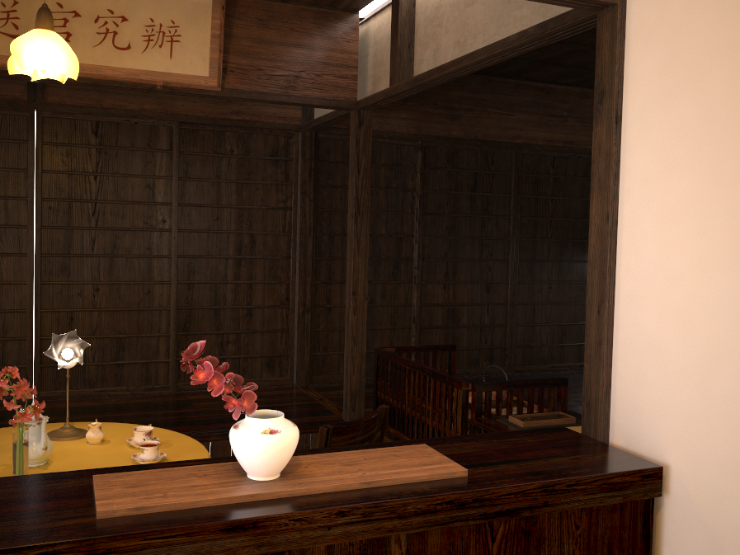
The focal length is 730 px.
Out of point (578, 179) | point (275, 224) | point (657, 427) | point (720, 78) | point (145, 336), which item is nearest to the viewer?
point (720, 78)

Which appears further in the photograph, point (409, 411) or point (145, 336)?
point (145, 336)

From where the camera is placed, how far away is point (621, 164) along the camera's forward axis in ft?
8.08

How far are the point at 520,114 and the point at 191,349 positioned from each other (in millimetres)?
5152

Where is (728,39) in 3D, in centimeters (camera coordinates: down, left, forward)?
(-67, -101, 206)

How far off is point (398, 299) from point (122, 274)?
7.31 ft

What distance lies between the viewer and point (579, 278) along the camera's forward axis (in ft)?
22.3

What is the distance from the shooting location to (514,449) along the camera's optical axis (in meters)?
2.39

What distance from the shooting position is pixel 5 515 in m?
1.72

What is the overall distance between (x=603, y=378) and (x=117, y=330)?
3.79 meters

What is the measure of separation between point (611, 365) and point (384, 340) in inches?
145

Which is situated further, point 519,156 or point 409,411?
point 519,156

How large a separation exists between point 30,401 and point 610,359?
13.4 feet

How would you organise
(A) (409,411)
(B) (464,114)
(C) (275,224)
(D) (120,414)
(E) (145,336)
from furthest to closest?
1. (B) (464,114)
2. (C) (275,224)
3. (E) (145,336)
4. (D) (120,414)
5. (A) (409,411)

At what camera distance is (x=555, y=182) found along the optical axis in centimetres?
663

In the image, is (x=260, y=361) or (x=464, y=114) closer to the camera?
(x=260, y=361)

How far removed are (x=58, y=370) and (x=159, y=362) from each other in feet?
2.27

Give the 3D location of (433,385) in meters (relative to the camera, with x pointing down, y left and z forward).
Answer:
(0.57, -0.34, 3.91)

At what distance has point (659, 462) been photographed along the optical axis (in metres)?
2.31

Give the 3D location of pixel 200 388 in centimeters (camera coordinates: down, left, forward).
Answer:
(84, 129, 553)

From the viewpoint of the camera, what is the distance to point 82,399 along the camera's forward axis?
202 inches

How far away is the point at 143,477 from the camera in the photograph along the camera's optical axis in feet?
6.42

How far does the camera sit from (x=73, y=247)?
16.7 ft
